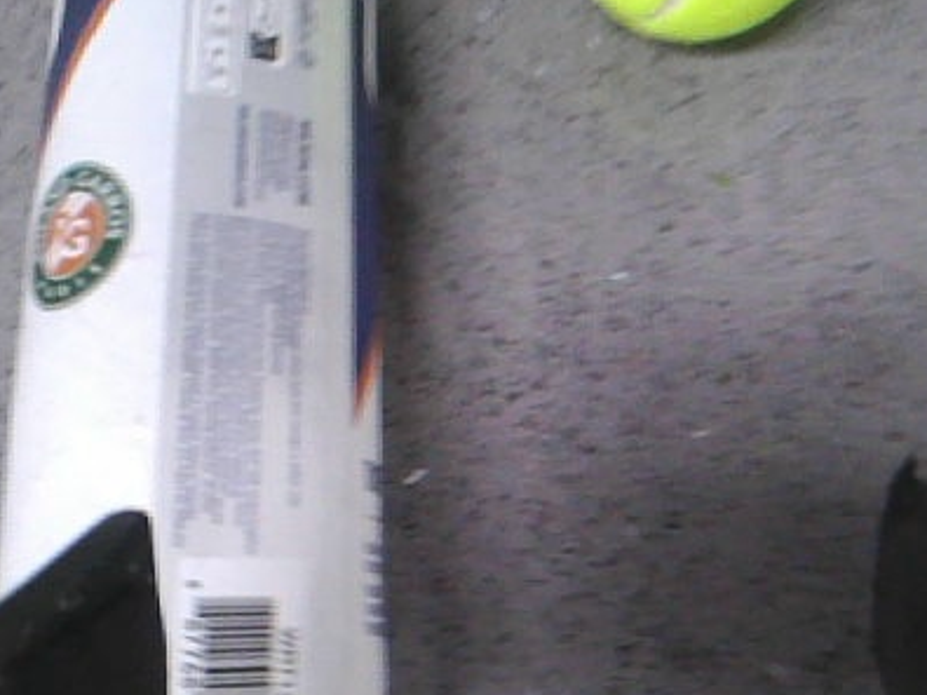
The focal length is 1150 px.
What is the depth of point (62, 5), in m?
0.26
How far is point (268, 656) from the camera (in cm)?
20.7
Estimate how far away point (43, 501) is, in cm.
21.3
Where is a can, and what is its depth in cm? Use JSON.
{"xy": [200, 360], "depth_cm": 21.9}
